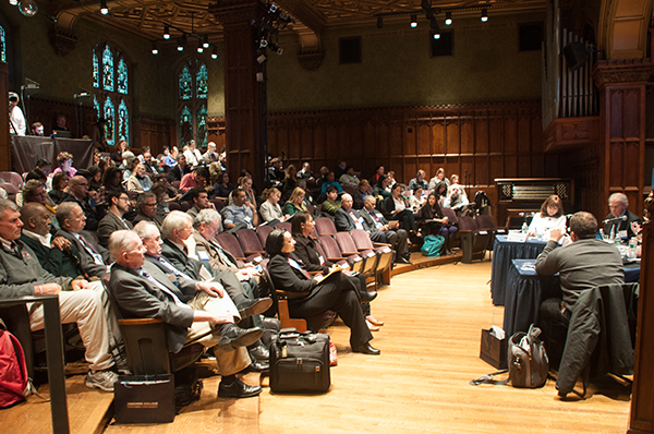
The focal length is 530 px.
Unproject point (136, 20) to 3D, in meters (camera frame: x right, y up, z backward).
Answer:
(-4.90, 5.07, -13.71)

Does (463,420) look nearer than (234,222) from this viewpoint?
Yes

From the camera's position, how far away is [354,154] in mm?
14320

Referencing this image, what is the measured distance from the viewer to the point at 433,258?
8594mm

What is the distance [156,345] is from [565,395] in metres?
2.42

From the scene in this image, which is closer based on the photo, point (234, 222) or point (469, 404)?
point (469, 404)

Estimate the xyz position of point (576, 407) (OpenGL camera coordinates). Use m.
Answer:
(1.46, -1.12, -3.12)

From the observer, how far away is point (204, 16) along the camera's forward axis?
13461 mm

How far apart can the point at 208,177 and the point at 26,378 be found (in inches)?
282

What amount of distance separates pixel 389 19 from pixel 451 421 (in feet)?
40.5

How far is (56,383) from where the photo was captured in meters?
1.87

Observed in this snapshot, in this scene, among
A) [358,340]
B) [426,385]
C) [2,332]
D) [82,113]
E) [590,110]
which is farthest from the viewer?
[82,113]

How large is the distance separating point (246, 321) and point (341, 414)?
0.90m

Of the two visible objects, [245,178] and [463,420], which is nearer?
[463,420]

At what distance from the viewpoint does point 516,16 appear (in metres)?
13.1

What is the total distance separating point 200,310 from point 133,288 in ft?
1.45

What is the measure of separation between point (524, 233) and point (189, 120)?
495 inches

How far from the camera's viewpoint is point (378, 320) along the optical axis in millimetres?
5195

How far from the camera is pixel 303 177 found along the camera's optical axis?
12.2 m

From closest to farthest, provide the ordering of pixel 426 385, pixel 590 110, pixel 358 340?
pixel 426 385 → pixel 358 340 → pixel 590 110

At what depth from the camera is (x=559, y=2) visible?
1098cm

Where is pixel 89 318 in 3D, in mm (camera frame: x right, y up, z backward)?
(-1346, -579, -3020)

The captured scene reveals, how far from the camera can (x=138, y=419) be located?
2.77 meters
